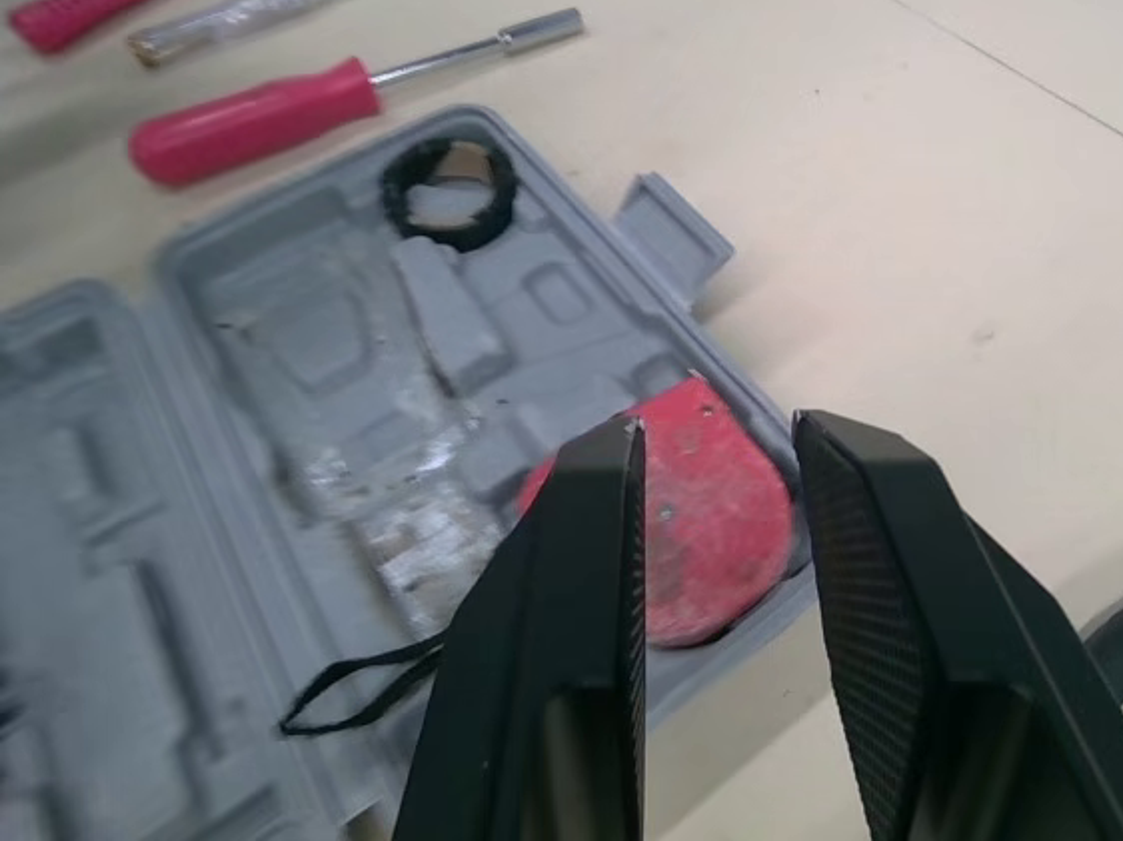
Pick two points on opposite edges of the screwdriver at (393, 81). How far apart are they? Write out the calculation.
Real size ≈ 18.5 cm
Opposite edges: (134, 162), (583, 23)
Size in pixels = sqrt((583 - 134)^2 + (162 - 23)^2) = 470 px
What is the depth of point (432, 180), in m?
0.274
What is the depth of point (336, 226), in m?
0.267
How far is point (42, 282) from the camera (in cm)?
26.8
